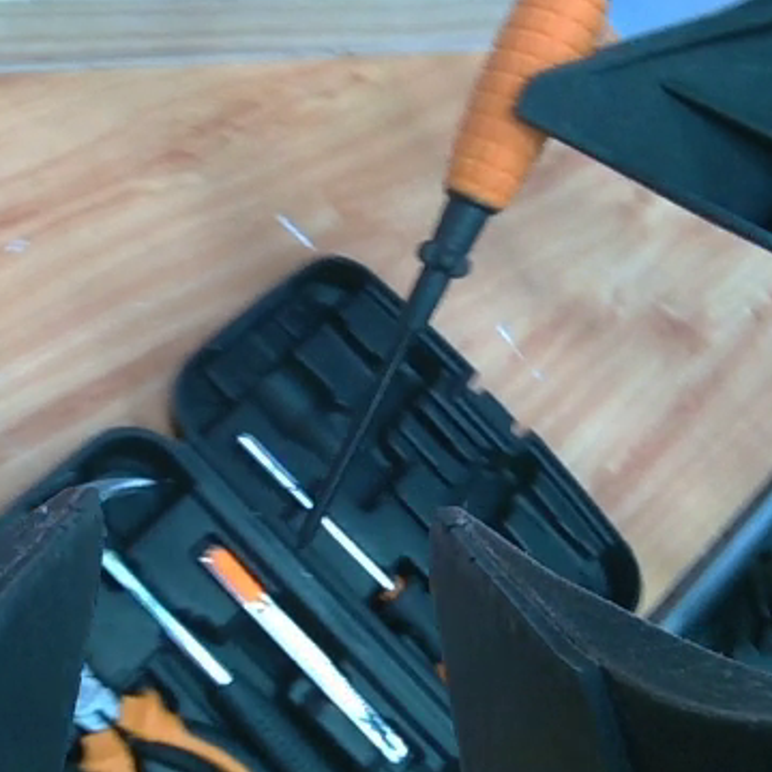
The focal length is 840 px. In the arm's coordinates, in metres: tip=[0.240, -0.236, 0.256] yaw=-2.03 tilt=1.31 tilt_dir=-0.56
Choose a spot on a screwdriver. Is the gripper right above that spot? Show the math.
Screwdriver: at (556, 22)
Spot straight below the gripper: (73, 668)
Error right in the picture ≈ 0.075 m
Error up in the picture ≈ 0.142 m
Picture right, in the arm's axes = (cos(yaw), sin(yaw)) = (cos(-2.03), sin(-2.03)) = (-0.443, -0.896)
Picture up, in the arm's axes = (-sin(yaw), cos(yaw)) = (0.896, -0.443)
Move = error right · picture right + error up · picture up = 0.075 · (-0.443, -0.896) + 0.142 · (0.896, -0.443) = (0.094, -0.130) m
Goal = tip + move = (0.240, -0.236) + (0.094, -0.130) = (0.334, -0.366) m
Distance to move = √(0.094² + (-0.130)²) = 0.160 m
Lined up (within 0.02 m)? 0.160 ≥ 0.02, so no
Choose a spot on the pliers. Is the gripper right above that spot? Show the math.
Pliers: at (112, 719)
Spot straight below the gripper: (73, 668)
Error right in the picture ≈ 0.015 m
Error up in the picture ≈ -0.022 m
Picture right, in the arm's axes = (cos(yaw), sin(yaw)) = (cos(-2.03), sin(-2.03)) = (-0.443, -0.896)
Picture up, in the arm's axes = (-sin(yaw), cos(yaw)) = (0.896, -0.443)
Move = error right · picture right + error up · picture up = 0.015 · (-0.443, -0.896) + (-0.022) · (0.896, -0.443) = (-0.026, -0.004) m
Goal = tip + move = (0.240, -0.236) + (-0.026, -0.004) = (0.214, -0.240) m
Distance to move = √((-0.026)² + (-0.004)²) = 0.026 m
Lined up (within 0.02 m)? 0.026 ≥ 0.02, so no
